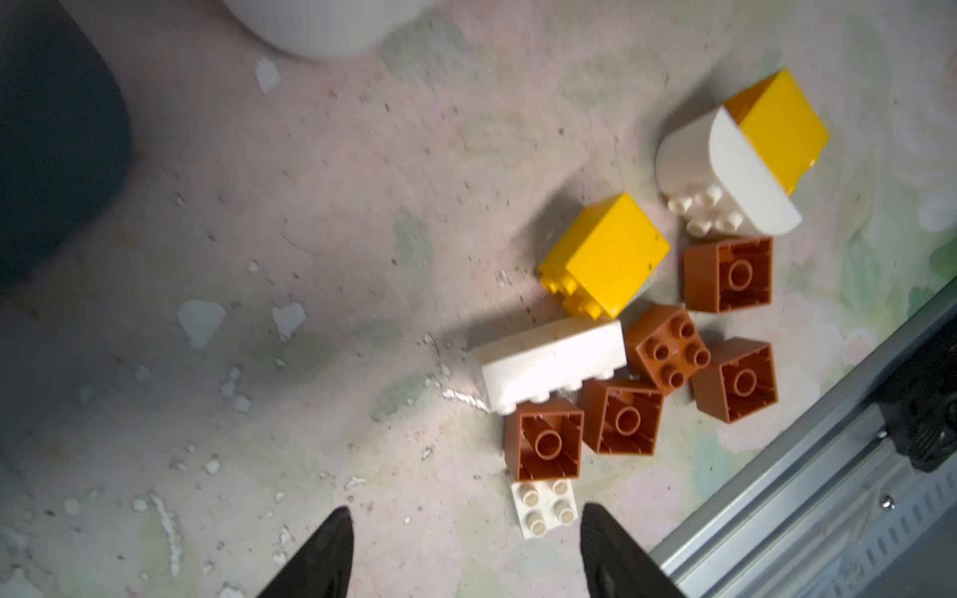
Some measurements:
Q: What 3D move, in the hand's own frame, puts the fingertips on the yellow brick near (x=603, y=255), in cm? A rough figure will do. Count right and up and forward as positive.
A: 6, 5, 8
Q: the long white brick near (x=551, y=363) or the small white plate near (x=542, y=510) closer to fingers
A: long white brick
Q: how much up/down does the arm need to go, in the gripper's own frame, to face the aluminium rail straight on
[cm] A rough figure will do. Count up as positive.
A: -12
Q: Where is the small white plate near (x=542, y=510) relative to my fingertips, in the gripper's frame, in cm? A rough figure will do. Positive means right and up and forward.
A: 4, -7, 6
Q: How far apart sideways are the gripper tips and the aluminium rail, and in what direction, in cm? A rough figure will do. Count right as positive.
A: 23
